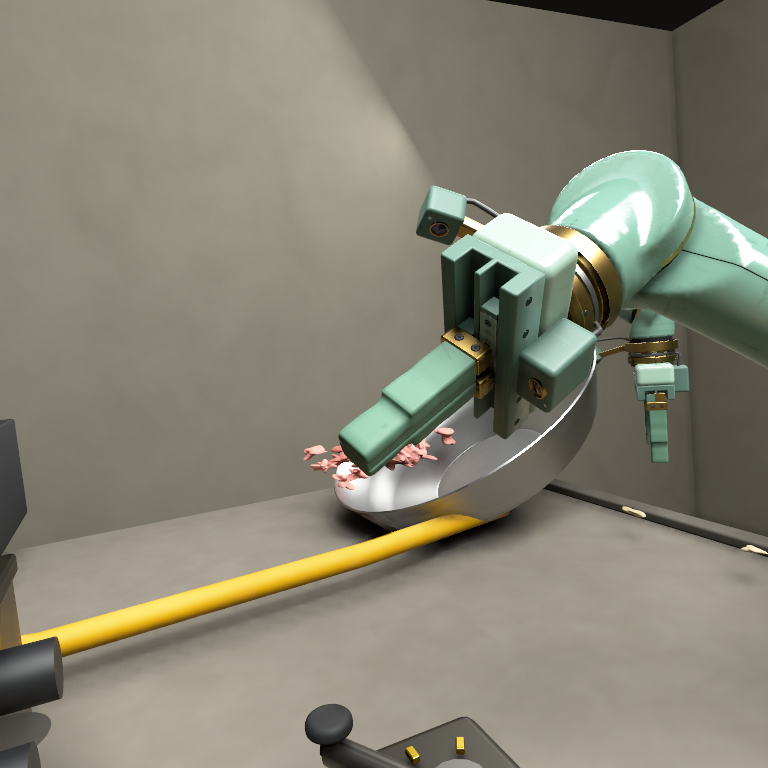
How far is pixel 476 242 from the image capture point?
0.929ft

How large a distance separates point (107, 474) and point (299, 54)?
167.2cm

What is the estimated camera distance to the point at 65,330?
195.0cm

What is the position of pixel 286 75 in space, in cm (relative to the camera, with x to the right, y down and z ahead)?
(-36.2, -114.5, 221.2)

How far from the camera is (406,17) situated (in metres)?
2.399

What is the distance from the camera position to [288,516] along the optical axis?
1.047 m

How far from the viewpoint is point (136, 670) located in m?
0.579

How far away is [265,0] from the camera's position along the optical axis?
2.171m

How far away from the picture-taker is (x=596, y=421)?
2886mm

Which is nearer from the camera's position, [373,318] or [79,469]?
[79,469]

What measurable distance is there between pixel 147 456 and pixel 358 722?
1786 millimetres

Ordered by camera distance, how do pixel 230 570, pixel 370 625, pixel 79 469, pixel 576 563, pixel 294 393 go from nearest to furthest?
1. pixel 370 625
2. pixel 576 563
3. pixel 230 570
4. pixel 79 469
5. pixel 294 393

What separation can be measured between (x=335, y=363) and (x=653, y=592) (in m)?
1.785

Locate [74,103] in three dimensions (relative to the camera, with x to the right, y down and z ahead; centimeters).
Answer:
(-100.5, -91.1, 193.6)

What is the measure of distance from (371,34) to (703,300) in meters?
2.423

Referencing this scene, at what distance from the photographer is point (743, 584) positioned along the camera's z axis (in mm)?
641

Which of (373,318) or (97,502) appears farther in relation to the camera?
(373,318)

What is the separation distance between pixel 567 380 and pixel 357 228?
2.154m

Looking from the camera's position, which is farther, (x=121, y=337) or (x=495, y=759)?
(x=121, y=337)

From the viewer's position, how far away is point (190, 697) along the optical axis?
20.68 inches

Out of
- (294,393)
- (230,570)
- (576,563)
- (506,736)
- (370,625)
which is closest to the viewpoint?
(506,736)

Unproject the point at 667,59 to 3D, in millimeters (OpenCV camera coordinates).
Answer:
(1419, -1624, 2983)

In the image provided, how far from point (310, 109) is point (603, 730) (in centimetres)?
227.3
